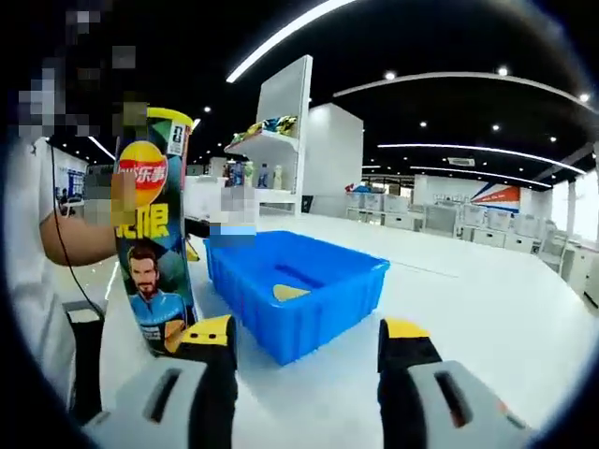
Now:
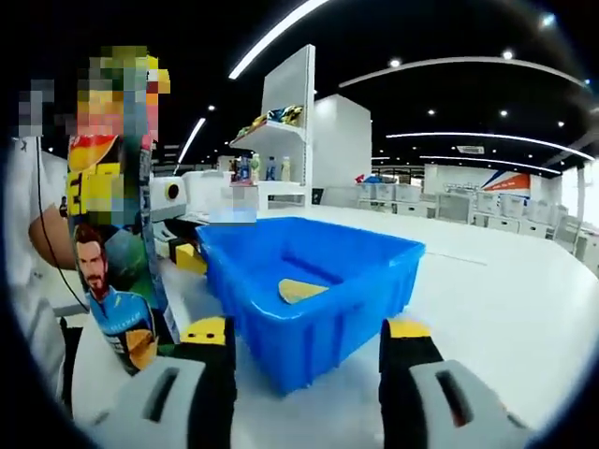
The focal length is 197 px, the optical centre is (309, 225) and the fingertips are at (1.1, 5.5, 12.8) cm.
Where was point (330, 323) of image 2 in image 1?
[313, 316]
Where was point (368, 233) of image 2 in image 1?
[344, 249]
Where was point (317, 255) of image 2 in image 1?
[304, 265]
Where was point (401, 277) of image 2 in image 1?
[368, 286]
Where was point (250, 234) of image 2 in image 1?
[250, 245]
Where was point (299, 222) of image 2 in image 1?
[289, 235]
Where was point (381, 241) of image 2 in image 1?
[354, 257]
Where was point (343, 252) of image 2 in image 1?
[328, 264]
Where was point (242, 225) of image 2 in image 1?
[245, 238]
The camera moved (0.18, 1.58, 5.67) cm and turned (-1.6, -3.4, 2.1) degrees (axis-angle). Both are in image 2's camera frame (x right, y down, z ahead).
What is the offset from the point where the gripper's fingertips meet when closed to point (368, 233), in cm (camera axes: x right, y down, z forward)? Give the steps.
In image 1: (344, 249)
Lens distortion: too large to triangulate
Depth by eye ≈ 21.9 cm
Right of the camera = (x - centre x) · depth / focal length = (368 - 309) · 21.9 / 197 = 6.6 cm
Down from the camera = (y - centre y) · depth / focal length = (233 - 225) · 21.9 / 197 = 0.9 cm
From the fingertips = (right, down, depth) - fingertips = (6.6, 0.9, 21.9) - (1.1, 5.5, 12.8) = (5.5, -4.6, 9.1) cm
Between the fingers? no
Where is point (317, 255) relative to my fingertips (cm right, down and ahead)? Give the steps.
In image 1: (304, 265)
Lens distortion: small
Corrected for the turn = (304, 265) rotated by (1.6, 3.4, -2.1) degrees = (317, 259)
Disparity in y = 259 - 255 = 4 px, too small to triangulate
Depth by eye ≈ 28.4 cm
Right of the camera = (x - centre x) · depth / focal length = (317 - 309) · 28.4 / 197 = 1.2 cm
Down from the camera = (y - centre y) · depth / focal length = (255 - 225) · 28.4 / 197 = 4.3 cm
From the fingertips = (right, down, depth) - fingertips = (1.2, 4.3, 28.4) - (1.1, 5.5, 12.8) = (0.1, -1.2, 15.6) cm
Between the fingers? no
